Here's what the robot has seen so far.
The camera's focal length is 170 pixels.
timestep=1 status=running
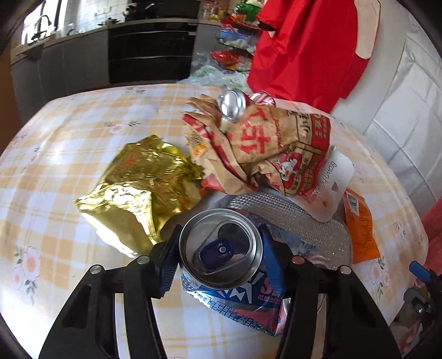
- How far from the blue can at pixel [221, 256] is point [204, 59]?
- roughly 137.2 centimetres
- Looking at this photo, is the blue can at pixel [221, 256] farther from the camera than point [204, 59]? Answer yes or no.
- no
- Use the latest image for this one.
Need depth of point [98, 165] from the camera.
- 17.1 centimetres or so.
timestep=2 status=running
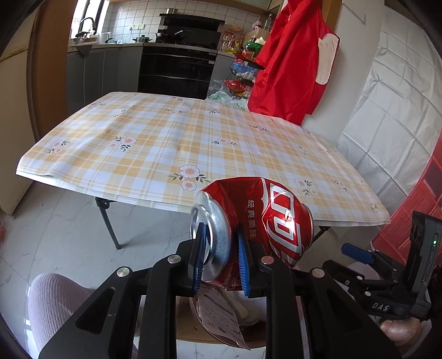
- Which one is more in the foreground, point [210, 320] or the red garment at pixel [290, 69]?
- Point [210, 320] is nearer the lens.
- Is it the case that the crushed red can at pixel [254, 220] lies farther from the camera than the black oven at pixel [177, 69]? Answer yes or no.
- no
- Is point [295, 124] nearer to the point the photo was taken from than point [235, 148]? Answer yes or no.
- no
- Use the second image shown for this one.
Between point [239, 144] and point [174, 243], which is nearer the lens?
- That would be point [239, 144].
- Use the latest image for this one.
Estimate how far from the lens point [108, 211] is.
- Approximately 71.1 centimetres.
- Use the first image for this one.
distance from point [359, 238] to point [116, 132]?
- About 37.7 centimetres apart.
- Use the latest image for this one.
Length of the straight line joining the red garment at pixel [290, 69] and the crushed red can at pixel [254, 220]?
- Approximately 75.5 centimetres.
